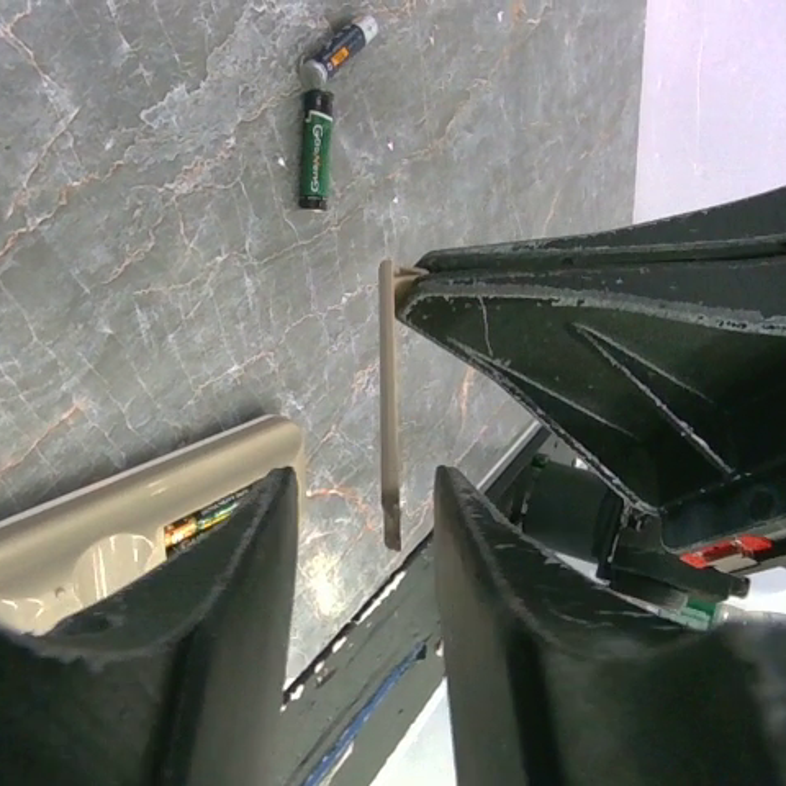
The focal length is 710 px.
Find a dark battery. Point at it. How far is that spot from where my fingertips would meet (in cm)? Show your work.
Where the fingertips would meet: at (363, 484), depth ≈ 14.9 cm
Dark battery: at (316, 140), depth ≈ 25.9 cm
Forward = object depth - fingertip depth = 25.9 - 14.9 = 11.0 cm
Right of the fingertips ≈ -1.9 cm
Down from the fingertips ≈ -11.2 cm
Total distance = √(forward² + right² + down²) = √(11.0² + (-1.9)² + (-11.2)²) = 15.8 cm
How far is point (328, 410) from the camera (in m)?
0.31
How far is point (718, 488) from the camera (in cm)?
15.4
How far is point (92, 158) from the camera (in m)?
0.19
